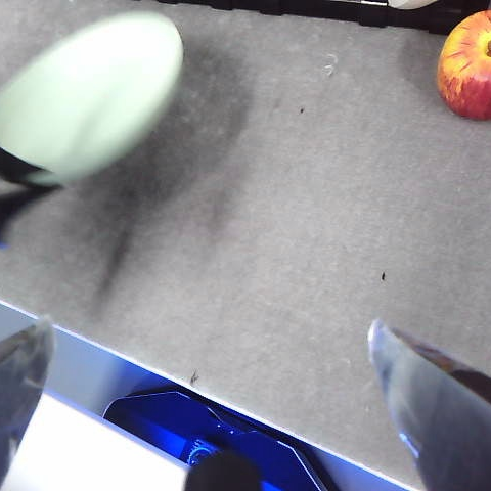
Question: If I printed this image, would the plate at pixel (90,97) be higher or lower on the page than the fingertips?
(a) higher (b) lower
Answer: a

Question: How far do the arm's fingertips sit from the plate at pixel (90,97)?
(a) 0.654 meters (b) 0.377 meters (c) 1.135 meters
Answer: b

